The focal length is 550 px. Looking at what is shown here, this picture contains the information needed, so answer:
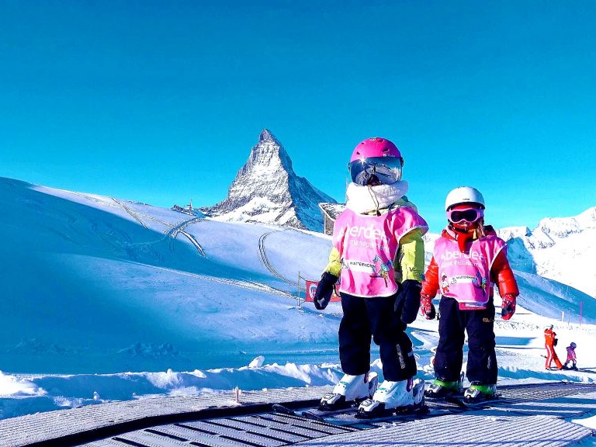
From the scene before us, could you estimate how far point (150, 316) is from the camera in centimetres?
1525

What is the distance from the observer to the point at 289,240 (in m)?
41.7

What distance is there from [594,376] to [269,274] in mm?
20664

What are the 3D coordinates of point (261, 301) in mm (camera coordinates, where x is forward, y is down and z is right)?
(19968, 2800, -1282)

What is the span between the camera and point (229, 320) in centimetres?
1625

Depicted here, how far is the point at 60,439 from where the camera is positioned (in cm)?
316

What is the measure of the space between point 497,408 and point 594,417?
96 cm

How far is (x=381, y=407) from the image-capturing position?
167 inches

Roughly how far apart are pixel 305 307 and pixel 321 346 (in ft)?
16.6

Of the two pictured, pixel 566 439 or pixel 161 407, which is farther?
pixel 161 407

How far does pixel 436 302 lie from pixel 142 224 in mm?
18760

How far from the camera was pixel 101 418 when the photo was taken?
372 cm

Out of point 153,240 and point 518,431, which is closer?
point 518,431

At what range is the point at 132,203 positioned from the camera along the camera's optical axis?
4652 centimetres

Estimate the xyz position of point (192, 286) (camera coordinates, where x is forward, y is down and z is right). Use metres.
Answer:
(19.61, 2.22, -3.69)

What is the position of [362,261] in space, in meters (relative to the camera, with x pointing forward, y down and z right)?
(4.63, 0.32, 0.54)

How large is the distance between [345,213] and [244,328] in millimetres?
11276

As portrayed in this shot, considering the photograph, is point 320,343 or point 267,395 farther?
point 320,343

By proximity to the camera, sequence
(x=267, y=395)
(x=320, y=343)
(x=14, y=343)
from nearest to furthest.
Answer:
(x=267, y=395) → (x=14, y=343) → (x=320, y=343)

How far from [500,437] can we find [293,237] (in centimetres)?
4041

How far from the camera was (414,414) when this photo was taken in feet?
14.4

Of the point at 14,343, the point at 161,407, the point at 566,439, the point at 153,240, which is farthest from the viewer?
the point at 153,240

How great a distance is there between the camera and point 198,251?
3282 centimetres
